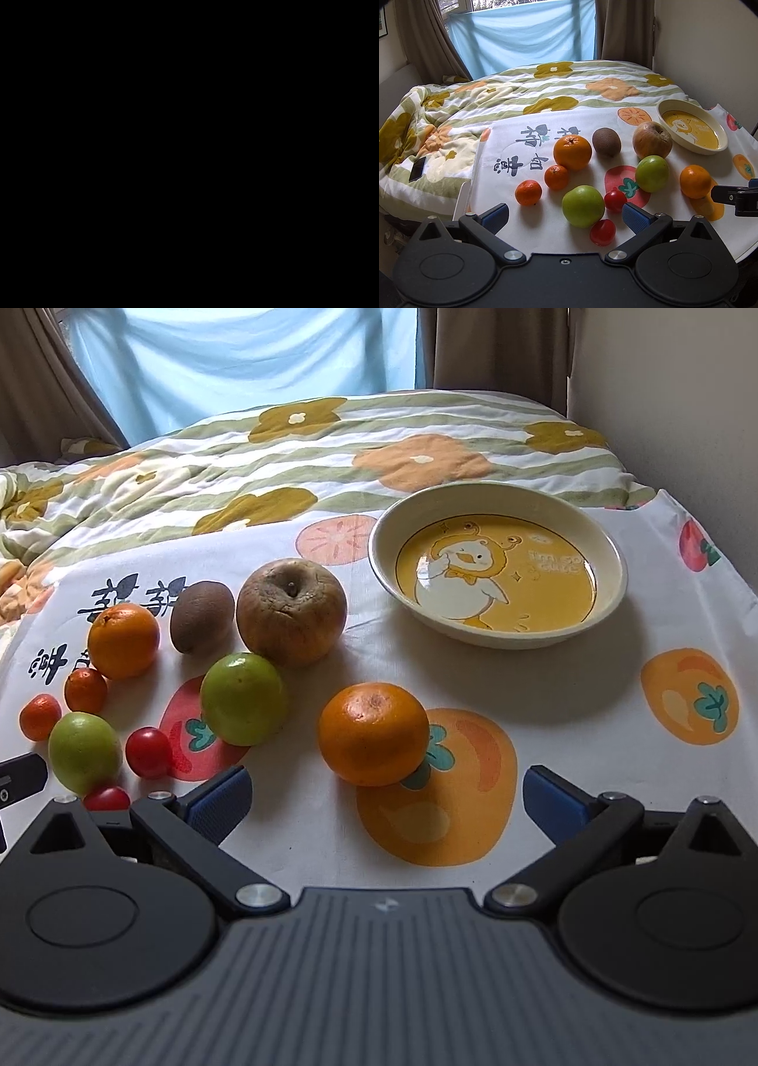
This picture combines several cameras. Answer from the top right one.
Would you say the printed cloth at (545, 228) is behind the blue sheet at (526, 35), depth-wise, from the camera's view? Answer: No
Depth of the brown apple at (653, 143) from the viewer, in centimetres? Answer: 24.4cm
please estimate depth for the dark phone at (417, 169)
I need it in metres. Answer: 0.556m
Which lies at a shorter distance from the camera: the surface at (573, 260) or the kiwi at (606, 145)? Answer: The surface at (573, 260)
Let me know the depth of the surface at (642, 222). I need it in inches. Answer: 4.1in
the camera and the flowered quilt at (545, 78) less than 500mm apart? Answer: No
